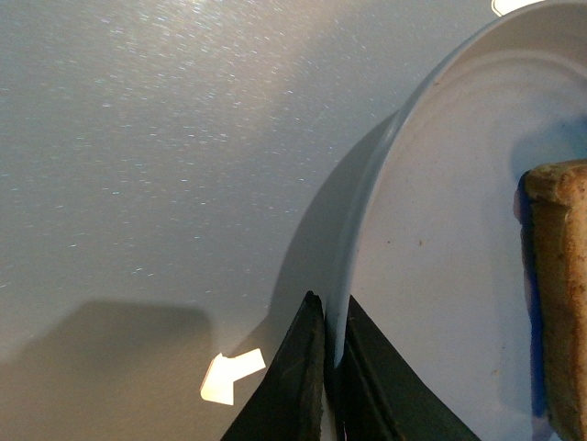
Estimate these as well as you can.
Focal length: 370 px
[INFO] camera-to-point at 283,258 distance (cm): 12
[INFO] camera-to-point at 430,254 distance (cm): 12
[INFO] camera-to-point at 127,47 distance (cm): 10
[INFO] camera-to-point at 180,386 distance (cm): 12
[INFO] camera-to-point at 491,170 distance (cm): 13
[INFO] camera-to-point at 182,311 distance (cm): 11
